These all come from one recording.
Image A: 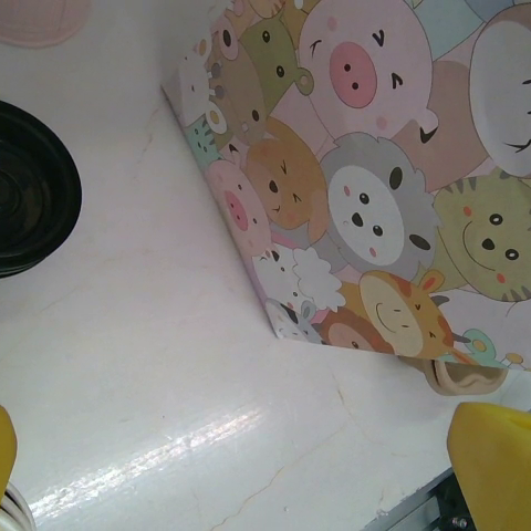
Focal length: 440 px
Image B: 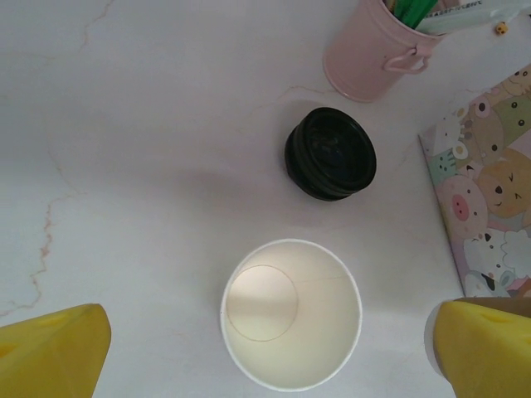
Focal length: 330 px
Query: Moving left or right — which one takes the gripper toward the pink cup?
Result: Right.
